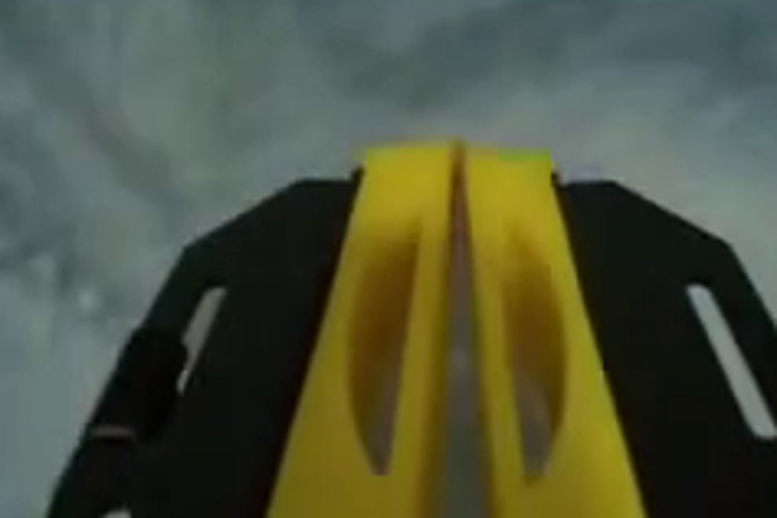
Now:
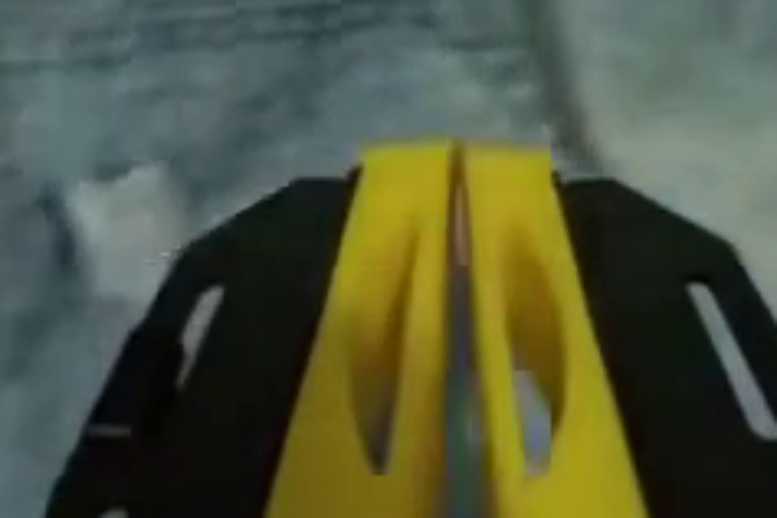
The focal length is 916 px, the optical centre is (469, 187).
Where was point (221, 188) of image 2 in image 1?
out of view
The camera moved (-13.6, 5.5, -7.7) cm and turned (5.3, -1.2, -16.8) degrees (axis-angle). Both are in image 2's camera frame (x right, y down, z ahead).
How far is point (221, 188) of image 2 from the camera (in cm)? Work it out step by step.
Same point in image 1: out of view, so can't triangulate
Estimated depth ≈ 29.1 cm
